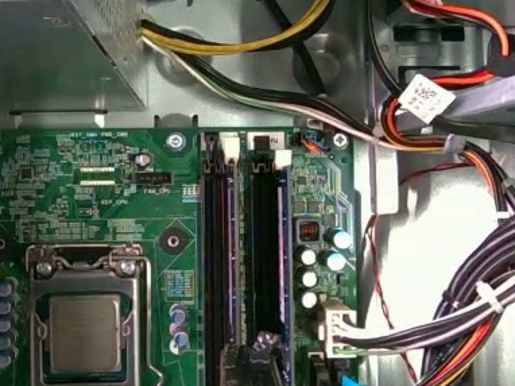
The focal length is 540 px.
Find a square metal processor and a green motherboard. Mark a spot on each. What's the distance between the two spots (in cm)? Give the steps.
Square metal processor: pixel (84, 321), depth: about 22.5 cm
Green motherboard: pixel (8, 284), depth: about 22.3 cm
Offset across the image: about 3.5 cm
Depth offset = 22.5 - 22.3 = 0.2 cm
Total distance = sqrt(offset across the image^2 + depth offset^2) = sqrt(3.5^2 + 0.2^2) = 3.5 cm
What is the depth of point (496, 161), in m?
0.217
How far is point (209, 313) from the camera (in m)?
0.229
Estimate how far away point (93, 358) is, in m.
0.224
